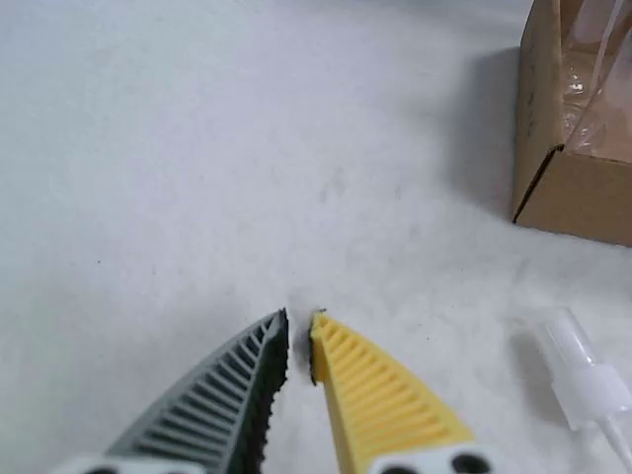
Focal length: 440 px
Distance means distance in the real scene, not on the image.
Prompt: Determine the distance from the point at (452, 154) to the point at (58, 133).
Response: 22.1 cm

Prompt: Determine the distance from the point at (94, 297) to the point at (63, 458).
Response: 6.5 cm

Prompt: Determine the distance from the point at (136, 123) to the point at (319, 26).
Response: 14.4 cm

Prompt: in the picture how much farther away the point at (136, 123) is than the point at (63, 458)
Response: 9.5 cm

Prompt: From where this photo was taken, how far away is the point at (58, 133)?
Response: 25.4 cm

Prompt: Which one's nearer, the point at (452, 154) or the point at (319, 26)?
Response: the point at (452, 154)

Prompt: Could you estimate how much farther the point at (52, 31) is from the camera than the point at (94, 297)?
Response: 11.3 cm

